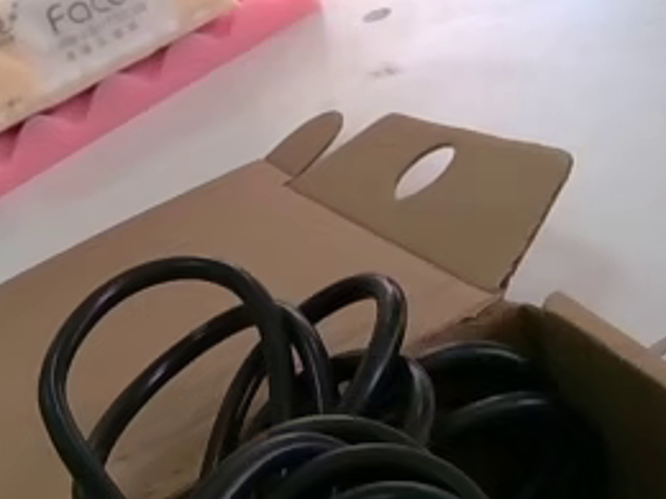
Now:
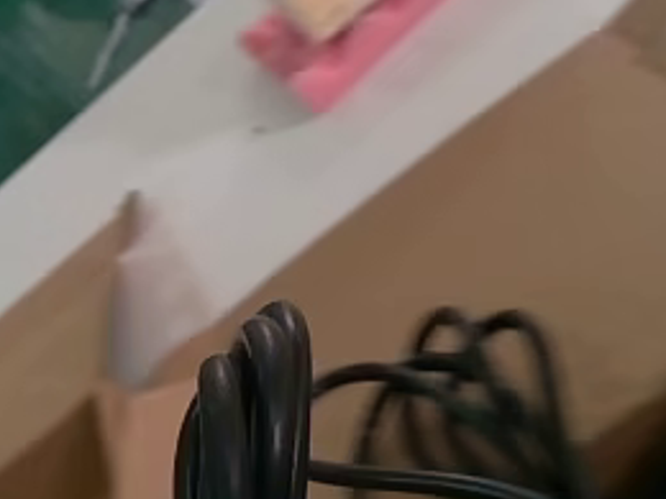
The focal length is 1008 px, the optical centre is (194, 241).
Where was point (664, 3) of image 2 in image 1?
[321, 138]
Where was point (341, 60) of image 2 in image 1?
[10, 158]
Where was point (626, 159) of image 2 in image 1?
[252, 259]
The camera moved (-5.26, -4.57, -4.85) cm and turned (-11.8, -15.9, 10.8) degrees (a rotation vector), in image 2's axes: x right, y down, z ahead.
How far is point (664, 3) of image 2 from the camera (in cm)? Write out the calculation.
In image 1: (321, 138)
Lens distortion: small
Without the rotation = (321, 138) rotated by (11.8, 15.9, -10.8) degrees = (590, -150)
Shift in y = -150 − 3 = -153 px
Pixels from centre = -150 − 241 = -391 px
Depth = (focal length × move down − pixels from centre × move ahead) / shift = (1008 × (-4.57) − (-391) × (-4.85)) / (-153) = (-4606.56 − 1896.35) / (-153) = -6502.91 / (-153) = 42.5 cm
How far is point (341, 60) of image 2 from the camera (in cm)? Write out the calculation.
In image 1: (10, 158)
Lens distortion: small
Without the rotation = (10, 158) rotated by (11.8, 15.9, -10.8) degrees = (257, -44)
Shift in y = -44 − 60 = -104 px
Pixels from centre = -44 − 241 = -285 px
Depth = (focal length × move down − pixels from centre × move ahead) / shift = (1008 × (-4.57) − (-285) × (-4.85)) / (-104) = (-4606.56 − 1382.25) / (-104) = -5988.81 / (-104) = 57.6 cm
